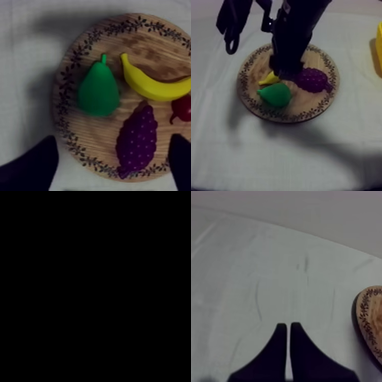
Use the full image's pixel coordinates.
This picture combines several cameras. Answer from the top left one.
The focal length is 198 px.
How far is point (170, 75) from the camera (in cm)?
35.8
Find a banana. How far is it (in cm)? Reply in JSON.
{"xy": [158, 84], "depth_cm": 31.7}
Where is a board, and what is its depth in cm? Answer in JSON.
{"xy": [148, 23], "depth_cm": 33.0}
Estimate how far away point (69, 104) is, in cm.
30.8
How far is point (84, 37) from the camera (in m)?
0.303
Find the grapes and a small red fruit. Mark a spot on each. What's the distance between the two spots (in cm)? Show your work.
Grapes: at (137, 137), depth ~ 30.4 cm
Small red fruit: at (186, 108), depth ~ 33.1 cm
Gap across the image ~ 9.8 cm
Depth gap = 33.1 - 30.4 = 2.7 cm
Distance = sqrt(gap across the image**2 + depth gap**2) = sqrt(9.8**2 + 2.7**2) = 10.2 cm
